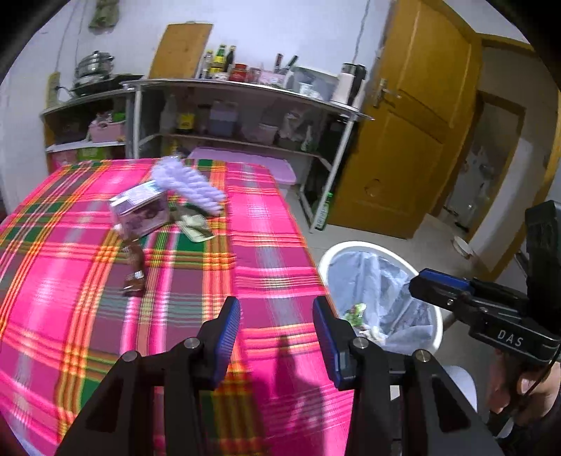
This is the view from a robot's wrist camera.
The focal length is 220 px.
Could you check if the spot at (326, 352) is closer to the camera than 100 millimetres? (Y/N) Y
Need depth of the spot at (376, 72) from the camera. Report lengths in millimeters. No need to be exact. 800 millimetres
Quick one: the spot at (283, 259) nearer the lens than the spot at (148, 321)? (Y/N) N
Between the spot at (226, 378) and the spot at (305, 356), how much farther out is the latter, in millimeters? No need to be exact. 31 millimetres
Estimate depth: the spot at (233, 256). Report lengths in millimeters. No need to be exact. 245 millimetres
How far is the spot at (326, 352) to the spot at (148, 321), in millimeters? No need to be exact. 155 millimetres
